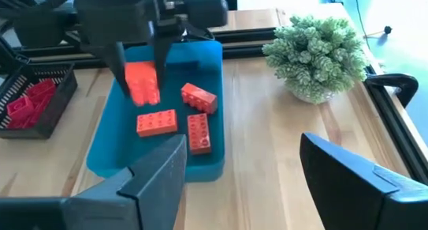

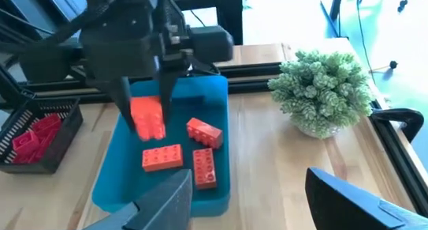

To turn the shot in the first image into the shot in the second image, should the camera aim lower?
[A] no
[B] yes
[A] no
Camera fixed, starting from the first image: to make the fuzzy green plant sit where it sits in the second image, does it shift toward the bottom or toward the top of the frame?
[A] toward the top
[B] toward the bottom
[B] toward the bottom
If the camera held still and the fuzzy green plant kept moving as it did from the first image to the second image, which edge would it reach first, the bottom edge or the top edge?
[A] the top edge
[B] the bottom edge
[B] the bottom edge
